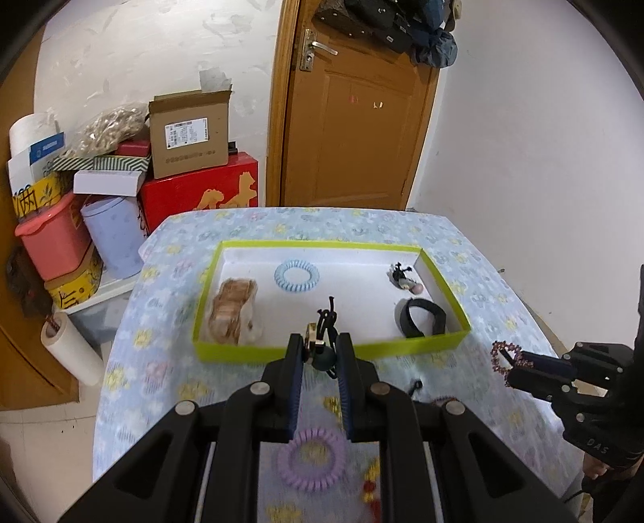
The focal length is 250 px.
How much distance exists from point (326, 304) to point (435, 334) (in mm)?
128

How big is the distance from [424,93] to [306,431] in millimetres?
1492

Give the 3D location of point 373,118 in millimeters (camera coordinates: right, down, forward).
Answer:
(255, -734, 966)

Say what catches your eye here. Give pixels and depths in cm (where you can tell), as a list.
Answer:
- green tray (402, 346): 21.8 cm
- black cord tie (327, 322)
- wooden door (353, 121): 93.1 cm
- clip (502, 358): 13.9 cm

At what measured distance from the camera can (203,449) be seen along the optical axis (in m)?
0.061

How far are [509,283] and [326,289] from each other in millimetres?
1219

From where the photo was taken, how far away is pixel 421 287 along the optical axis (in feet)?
0.984

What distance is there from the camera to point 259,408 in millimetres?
72

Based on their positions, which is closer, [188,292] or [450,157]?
[188,292]

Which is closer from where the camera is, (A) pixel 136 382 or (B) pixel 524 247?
(A) pixel 136 382

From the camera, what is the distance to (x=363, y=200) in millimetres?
1279

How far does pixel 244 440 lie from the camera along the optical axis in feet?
0.181

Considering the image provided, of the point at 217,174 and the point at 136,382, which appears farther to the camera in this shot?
the point at 217,174

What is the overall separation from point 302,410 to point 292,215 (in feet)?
1.073

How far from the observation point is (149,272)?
28.1cm

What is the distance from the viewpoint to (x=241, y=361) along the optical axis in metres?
0.206

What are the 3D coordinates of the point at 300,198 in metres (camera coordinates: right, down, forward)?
(-0.082, -0.349, 1.073)

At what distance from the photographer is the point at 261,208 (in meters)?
0.434
